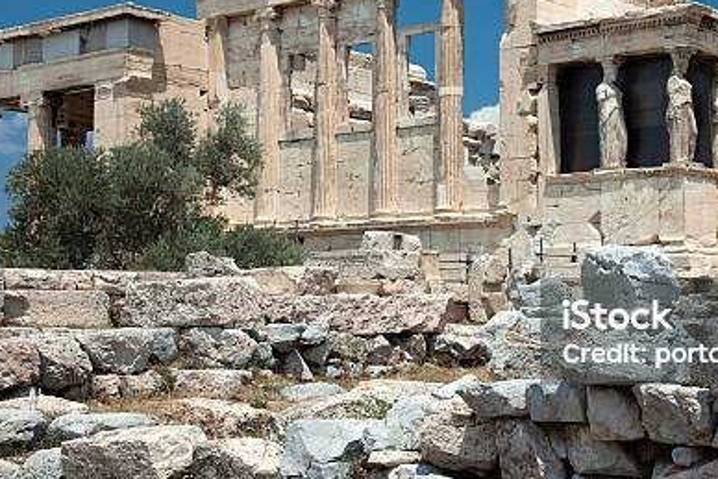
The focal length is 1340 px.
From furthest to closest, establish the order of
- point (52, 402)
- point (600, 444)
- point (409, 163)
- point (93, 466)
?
point (409, 163) > point (52, 402) > point (93, 466) > point (600, 444)

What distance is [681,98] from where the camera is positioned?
816 inches

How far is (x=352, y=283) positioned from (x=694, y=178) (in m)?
7.43

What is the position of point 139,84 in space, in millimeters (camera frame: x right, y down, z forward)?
(-4615, -3280, 28500)

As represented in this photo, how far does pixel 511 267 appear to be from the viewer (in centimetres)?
2102

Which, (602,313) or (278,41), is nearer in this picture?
(602,313)

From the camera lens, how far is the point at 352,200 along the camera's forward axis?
26.6 m

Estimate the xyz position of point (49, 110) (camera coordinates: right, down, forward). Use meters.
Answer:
(-6.98, -2.93, 30.62)

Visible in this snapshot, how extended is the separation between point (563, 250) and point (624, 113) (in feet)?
8.45

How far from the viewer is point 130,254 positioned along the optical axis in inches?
950

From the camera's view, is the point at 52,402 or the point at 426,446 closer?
the point at 426,446

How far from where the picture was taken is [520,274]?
19414mm

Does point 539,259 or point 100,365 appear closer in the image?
point 100,365

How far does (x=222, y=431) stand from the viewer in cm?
926

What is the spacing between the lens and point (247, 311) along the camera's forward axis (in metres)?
13.3

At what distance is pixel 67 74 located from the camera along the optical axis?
29.5 metres

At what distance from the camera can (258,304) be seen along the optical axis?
531 inches

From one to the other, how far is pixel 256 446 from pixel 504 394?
5.77 feet

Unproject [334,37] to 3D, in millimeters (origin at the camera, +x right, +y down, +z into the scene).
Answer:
(-501, -4040, 26826)

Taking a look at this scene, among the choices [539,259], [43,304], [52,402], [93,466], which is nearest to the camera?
[93,466]

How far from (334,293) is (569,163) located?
872 cm

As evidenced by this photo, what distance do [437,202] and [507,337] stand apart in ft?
45.0

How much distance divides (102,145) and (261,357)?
16.3 metres
